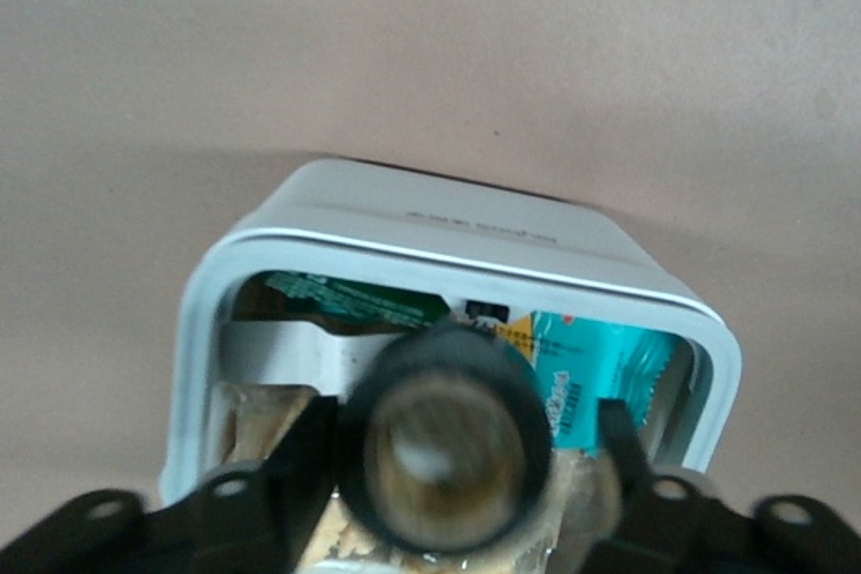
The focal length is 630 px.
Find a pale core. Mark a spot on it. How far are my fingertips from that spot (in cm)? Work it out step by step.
Where the fingertips would meet: pixel (466, 453), depth: about 16.4 cm
Pale core: pixel (445, 438), depth: about 14.5 cm
Ahead = object depth - fingertip depth = 14.5 - 16.4 = -1.9 cm
Right of the fingertips: about -0.4 cm
Down from the fingertips: about -1.1 cm
Straight-line distance = sqrt(ahead^2 + right^2 + down^2) = sqrt((-1.9)^2 + (-0.4)^2 + (-1.1)^2) = 2.2 cm
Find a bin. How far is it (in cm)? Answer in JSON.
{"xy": [451, 245], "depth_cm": 16.9}
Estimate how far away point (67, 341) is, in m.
0.274
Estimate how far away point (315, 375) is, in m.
0.158
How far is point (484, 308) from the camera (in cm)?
16.8
